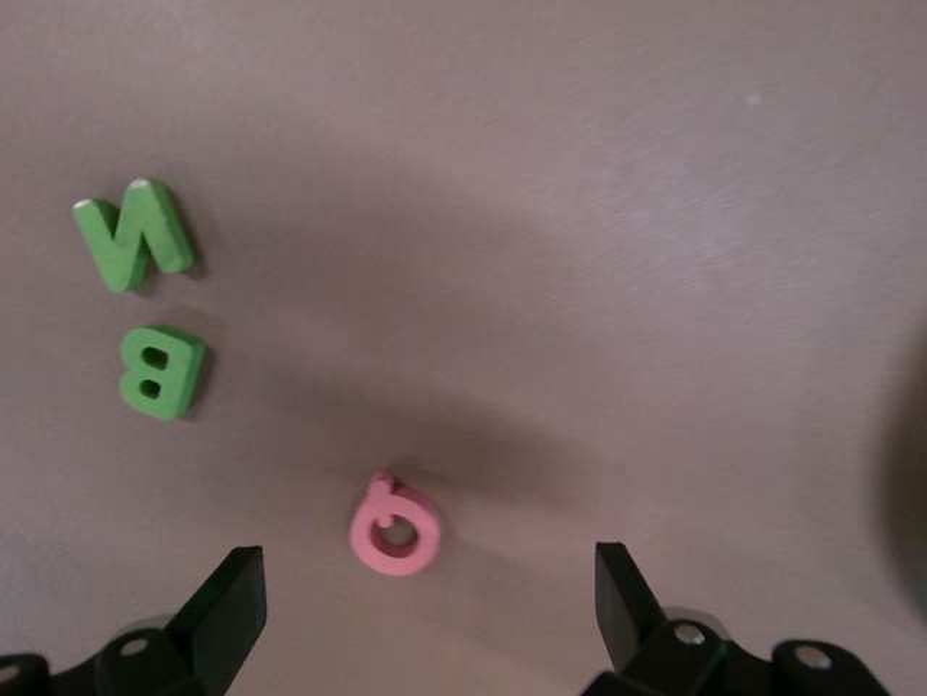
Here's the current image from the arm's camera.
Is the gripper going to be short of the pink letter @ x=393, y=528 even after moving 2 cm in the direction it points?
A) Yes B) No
A)
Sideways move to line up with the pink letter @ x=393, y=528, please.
left by 1.6 cm
